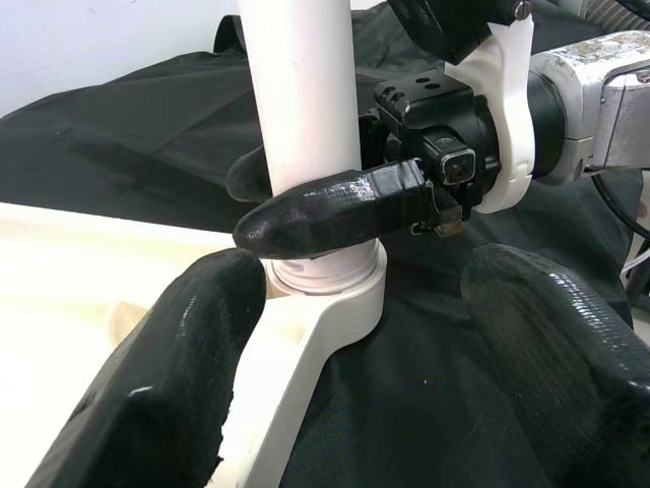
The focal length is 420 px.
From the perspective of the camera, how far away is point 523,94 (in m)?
0.143

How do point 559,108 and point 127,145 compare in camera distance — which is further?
point 127,145

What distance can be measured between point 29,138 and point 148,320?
376 mm

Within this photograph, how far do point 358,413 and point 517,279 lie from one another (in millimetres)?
122

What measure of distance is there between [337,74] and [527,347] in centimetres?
11.2

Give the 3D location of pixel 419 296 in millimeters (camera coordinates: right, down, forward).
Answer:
(48, 29, 224)

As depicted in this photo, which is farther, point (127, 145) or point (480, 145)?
point (127, 145)

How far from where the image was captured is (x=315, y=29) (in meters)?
0.138

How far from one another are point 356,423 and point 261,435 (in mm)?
52

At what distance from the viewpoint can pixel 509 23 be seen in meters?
0.133

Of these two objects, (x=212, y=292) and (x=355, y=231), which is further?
(x=355, y=231)

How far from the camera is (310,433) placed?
0.171m

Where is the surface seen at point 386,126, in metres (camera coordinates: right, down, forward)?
(0.022, -0.045, 0.161)

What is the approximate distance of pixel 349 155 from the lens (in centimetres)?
15.2

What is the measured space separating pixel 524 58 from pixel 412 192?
0.057 metres

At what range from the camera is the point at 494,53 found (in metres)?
0.139

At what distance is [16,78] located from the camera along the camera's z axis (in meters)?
0.507

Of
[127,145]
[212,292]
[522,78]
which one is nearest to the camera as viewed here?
[212,292]

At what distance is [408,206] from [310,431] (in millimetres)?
102

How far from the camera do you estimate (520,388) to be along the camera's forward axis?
7.6 centimetres

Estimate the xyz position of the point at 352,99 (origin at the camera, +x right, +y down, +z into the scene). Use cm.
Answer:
(0.8, -5.3, 15.4)

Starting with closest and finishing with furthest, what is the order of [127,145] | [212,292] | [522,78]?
[212,292], [522,78], [127,145]

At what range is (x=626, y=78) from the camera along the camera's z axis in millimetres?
156
